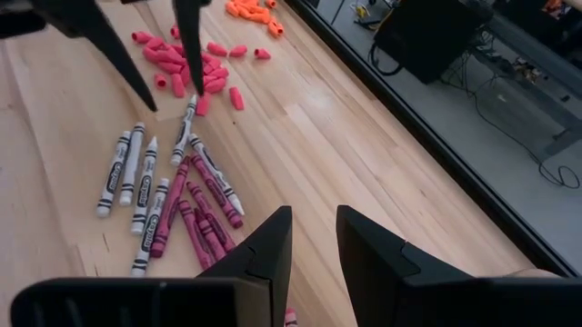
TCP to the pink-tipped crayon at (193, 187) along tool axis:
12.9 centimetres.
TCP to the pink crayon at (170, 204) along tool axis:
10.8 centimetres.
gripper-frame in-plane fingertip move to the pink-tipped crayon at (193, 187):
9.1 centimetres left, 4.8 centimetres down.
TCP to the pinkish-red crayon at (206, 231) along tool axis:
9.8 centimetres.
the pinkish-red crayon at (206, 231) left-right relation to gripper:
Left.
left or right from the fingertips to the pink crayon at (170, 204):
Left.
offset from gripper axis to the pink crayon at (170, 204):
10.3 centimetres left, 5.3 centimetres down.
